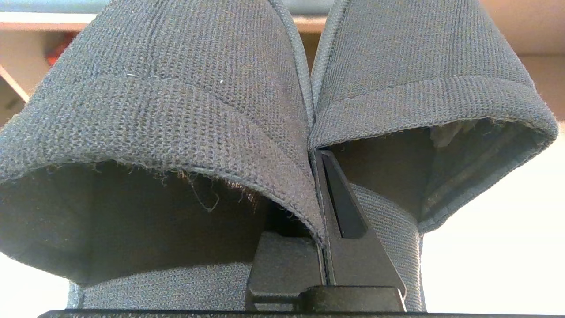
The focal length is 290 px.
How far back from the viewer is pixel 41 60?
64.0cm

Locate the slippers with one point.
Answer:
(185, 133)
